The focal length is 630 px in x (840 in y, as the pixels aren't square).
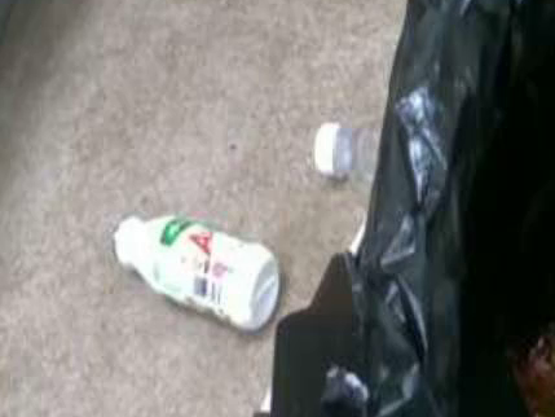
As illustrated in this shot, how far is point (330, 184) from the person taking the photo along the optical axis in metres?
0.546

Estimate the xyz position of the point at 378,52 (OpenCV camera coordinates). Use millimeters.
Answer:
(96, -109, 621)

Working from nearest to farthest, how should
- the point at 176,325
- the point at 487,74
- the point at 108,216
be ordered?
the point at 487,74
the point at 176,325
the point at 108,216

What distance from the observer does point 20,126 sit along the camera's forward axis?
28.32 inches

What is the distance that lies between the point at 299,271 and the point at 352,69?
0.602 ft

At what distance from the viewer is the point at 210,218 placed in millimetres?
564

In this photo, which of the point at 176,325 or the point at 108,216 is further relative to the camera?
the point at 108,216

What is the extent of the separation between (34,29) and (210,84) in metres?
0.291

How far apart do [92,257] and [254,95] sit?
19.4cm

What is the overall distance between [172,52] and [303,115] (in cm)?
18.8

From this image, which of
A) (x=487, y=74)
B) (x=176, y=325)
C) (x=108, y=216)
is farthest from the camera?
(x=108, y=216)

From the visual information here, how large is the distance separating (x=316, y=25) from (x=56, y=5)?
363 mm

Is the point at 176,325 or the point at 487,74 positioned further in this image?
the point at 176,325

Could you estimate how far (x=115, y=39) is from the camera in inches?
29.87

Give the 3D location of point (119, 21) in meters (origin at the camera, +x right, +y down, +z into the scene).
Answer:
(-0.186, -0.162, 0.776)

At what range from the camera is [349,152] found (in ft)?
1.733

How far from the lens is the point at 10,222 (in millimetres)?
636

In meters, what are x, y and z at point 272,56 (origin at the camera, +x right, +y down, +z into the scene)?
(-0.005, -0.113, 0.663)

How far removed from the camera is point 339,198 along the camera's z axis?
0.535 metres

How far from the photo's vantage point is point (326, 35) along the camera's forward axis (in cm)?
65.7

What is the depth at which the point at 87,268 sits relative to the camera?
57.5 centimetres

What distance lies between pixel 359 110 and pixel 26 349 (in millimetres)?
332
